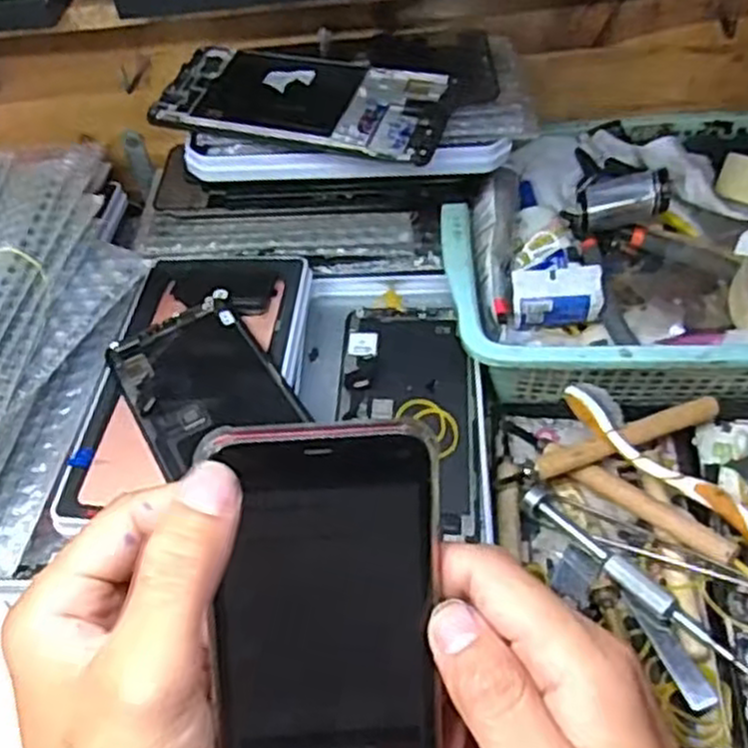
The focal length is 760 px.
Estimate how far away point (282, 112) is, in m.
0.402
